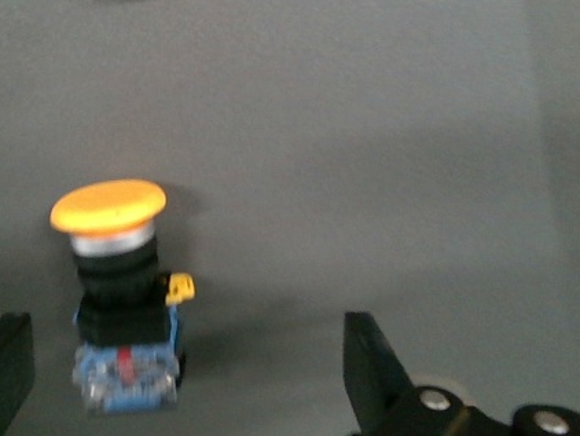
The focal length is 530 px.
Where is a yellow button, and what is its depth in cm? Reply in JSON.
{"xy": [113, 206], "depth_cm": 17.7}
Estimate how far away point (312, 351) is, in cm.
21.3
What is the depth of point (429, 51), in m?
0.194
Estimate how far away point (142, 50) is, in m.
0.194
